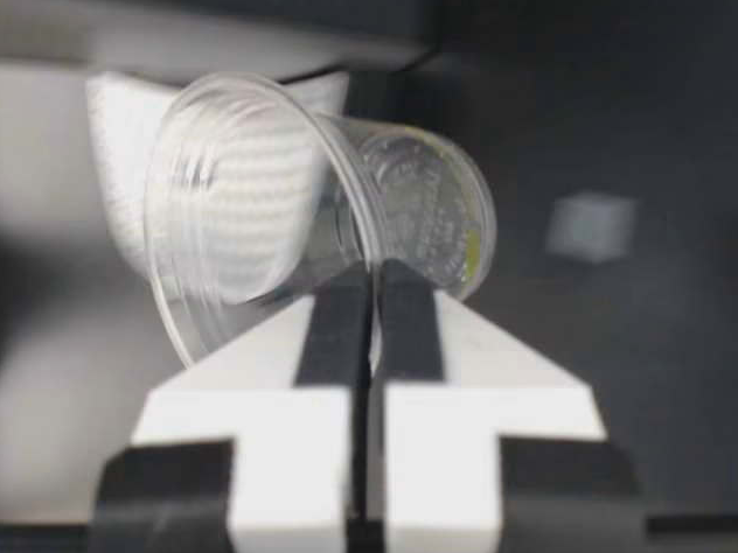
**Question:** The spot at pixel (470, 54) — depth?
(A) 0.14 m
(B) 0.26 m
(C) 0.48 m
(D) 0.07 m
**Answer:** B

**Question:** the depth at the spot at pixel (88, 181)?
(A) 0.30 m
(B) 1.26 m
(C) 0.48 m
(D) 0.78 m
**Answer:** C

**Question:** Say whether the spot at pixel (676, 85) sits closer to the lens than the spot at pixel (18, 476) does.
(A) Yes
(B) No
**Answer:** A

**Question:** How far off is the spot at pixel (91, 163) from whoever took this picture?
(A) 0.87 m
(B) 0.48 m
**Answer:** B

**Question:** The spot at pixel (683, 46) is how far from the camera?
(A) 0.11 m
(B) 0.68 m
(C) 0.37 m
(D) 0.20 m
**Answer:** D

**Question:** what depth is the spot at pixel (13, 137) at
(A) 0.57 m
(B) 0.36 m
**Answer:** A

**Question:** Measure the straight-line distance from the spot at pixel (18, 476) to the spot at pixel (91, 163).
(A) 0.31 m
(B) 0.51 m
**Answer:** A

